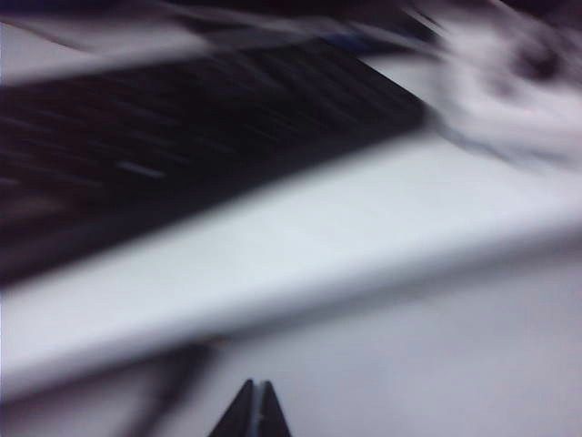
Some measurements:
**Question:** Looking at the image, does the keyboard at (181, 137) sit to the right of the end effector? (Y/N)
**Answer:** N

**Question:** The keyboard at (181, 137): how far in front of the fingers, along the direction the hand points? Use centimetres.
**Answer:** roughly 16 cm

